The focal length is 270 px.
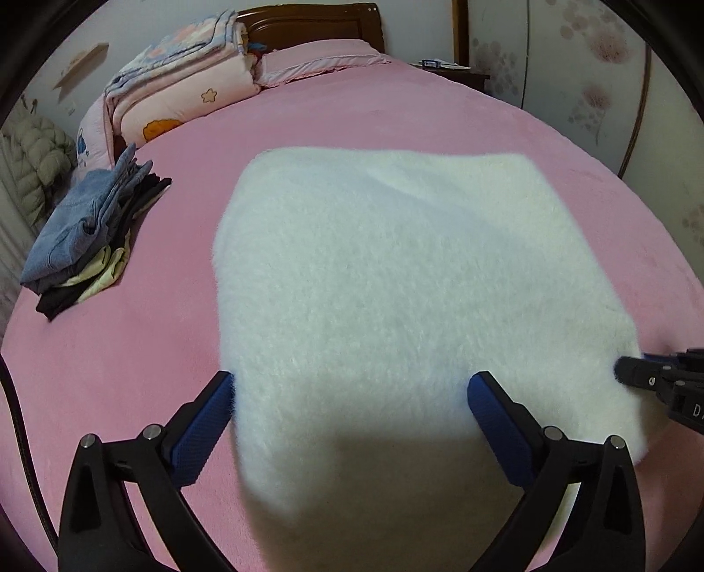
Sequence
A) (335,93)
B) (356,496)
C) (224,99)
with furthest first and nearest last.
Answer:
(224,99) > (335,93) > (356,496)

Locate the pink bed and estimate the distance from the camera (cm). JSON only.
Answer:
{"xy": [131, 353], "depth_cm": 17.7}

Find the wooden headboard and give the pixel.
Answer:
[308,21]

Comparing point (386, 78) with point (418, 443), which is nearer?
point (418, 443)

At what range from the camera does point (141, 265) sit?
0.854 feet

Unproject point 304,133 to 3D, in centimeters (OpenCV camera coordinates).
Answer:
(-8.0, -30.2, 43.5)

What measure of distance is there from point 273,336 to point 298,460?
0.181 ft

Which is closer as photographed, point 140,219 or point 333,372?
point 333,372

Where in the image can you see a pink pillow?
(317,57)

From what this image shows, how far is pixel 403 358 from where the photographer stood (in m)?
0.114

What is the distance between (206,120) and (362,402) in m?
1.019

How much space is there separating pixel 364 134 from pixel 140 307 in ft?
1.342

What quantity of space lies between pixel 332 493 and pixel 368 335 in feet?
0.237

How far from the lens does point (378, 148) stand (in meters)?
0.355

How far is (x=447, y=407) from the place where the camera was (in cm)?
10.6

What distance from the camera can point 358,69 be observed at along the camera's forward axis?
2.916ft

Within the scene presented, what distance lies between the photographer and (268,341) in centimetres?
11.6

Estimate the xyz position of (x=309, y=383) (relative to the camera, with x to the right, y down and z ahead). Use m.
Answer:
(-0.016, 0.035, 0.108)

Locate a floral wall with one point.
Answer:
(595,66)

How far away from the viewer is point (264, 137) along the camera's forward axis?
0.463m

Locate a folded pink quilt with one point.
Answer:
(176, 84)

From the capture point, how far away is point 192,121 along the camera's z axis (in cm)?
76.0
